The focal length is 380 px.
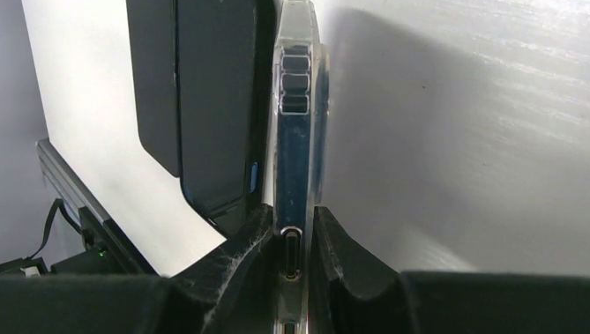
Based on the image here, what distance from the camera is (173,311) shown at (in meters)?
0.033

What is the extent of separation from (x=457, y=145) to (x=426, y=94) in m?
0.021

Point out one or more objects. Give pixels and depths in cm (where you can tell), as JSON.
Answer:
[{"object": "clear glossy plastic case", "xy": [296, 103]}, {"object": "white tabletop", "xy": [502, 85], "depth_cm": 11.7}]

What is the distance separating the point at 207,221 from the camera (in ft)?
0.848

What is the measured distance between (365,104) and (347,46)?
0.025 m

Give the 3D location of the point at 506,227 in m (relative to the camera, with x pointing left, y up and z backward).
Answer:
(-0.072, -0.021, -0.128)

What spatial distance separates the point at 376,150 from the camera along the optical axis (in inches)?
6.20

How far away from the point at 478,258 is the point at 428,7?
0.299 ft

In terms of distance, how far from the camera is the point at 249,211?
0.726 feet

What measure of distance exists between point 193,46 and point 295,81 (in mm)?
148

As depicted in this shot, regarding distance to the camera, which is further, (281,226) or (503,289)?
(281,226)

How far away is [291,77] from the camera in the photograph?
0.086 metres

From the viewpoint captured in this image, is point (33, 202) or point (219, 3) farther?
point (33, 202)

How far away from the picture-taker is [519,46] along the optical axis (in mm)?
111

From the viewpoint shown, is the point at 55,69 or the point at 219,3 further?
the point at 55,69

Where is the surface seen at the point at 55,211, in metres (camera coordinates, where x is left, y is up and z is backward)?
(0.371, -0.068, -0.589)

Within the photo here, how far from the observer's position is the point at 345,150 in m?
0.169

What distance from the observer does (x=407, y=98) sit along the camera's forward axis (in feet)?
0.463
